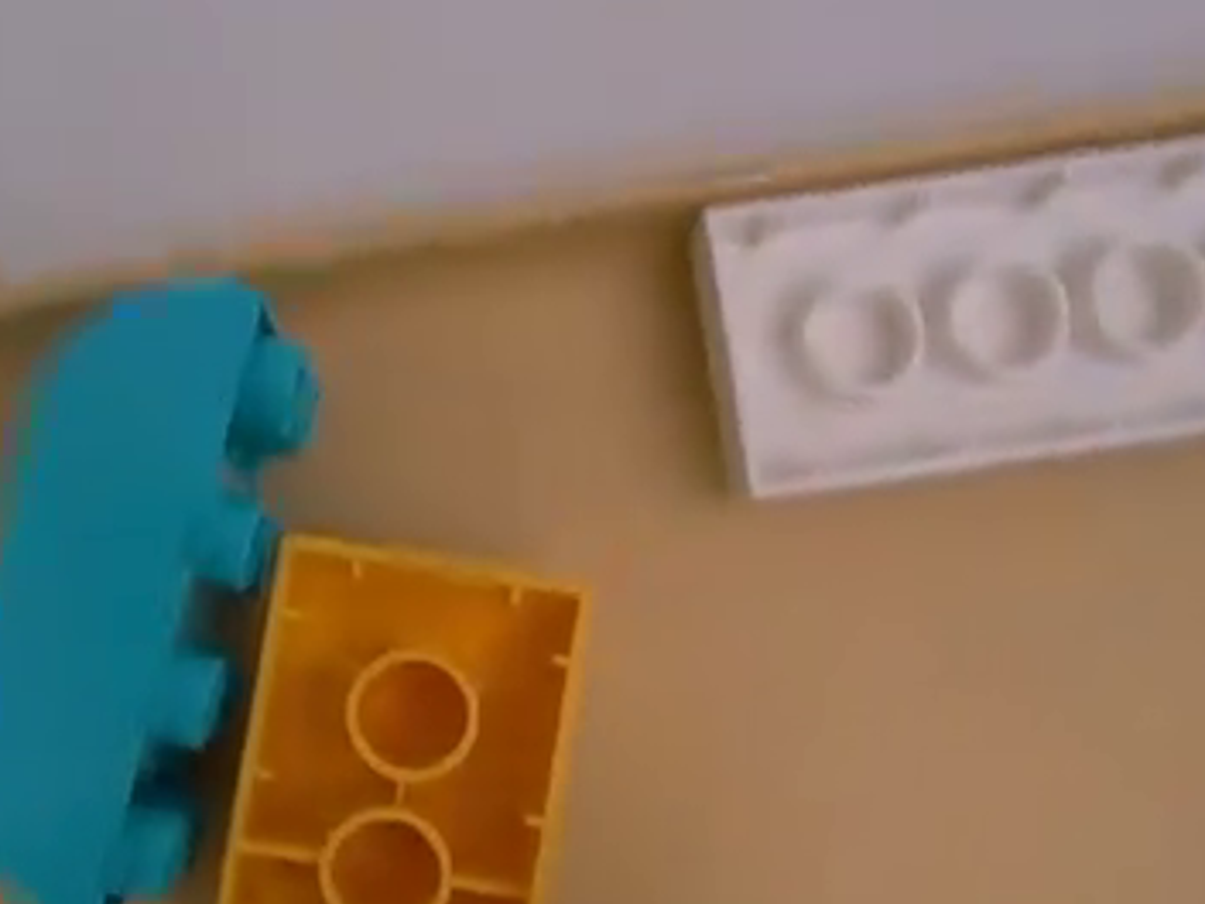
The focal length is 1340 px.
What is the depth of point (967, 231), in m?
0.15
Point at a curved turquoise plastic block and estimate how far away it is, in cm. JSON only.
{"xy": [87, 679], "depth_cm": 12.8}
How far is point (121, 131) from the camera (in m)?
0.16
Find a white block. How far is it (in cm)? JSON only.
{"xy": [1066, 303], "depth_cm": 14.6}
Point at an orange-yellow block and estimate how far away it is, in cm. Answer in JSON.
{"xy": [412, 703], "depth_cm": 13.9}
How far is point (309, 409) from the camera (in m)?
0.14
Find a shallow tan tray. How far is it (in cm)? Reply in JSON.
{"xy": [1008, 772], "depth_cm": 15.9}
